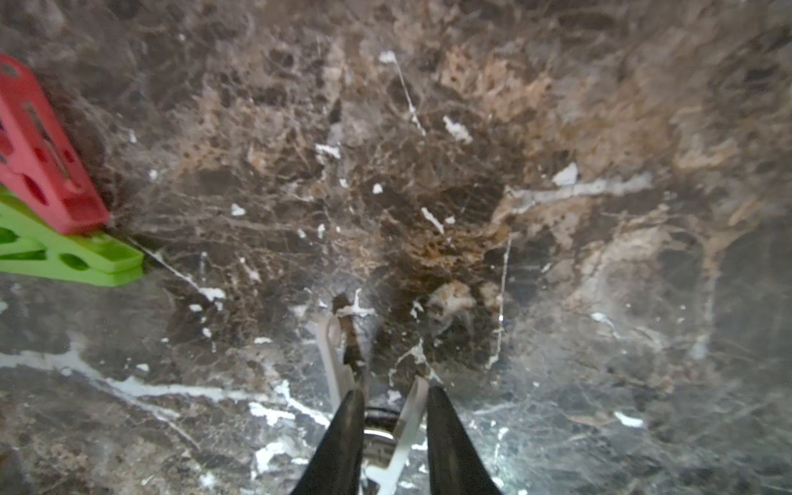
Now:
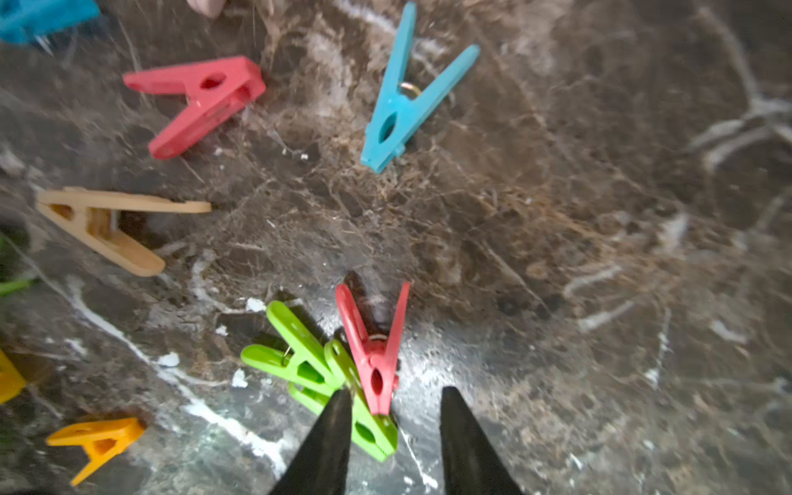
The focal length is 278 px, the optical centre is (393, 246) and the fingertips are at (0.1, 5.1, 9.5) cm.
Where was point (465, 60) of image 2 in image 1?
out of view
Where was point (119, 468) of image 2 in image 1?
out of view
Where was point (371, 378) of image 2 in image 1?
[26, 187]
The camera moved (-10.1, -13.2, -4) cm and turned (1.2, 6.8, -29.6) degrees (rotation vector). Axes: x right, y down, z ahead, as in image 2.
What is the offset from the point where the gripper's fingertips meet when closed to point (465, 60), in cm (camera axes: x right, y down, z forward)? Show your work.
In image 1: out of view, so can't triangulate
Depth ~ 9.8 cm
Right of the camera ~ 2.5 cm
Down from the camera ~ -6.1 cm
Offset = (right, down, depth) - fingertips = (2.5, -6.1, 9.8) - (0.1, 5.1, 9.5) = (2.4, -11.2, 0.3) cm
Would the fingertips close on that exact spot? no
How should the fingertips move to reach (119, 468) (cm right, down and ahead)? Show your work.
In image 1: out of view, so can't triangulate
Depth ~ 16.0 cm
Right of the camera ~ -15.9 cm
Down from the camera ~ 12.0 cm
Offset = (right, down, depth) - fingertips = (-15.9, 12.0, 16.0) - (0.1, 5.1, 9.5) = (-16.0, 6.9, 6.5) cm
Would the fingertips close on that exact spot? no
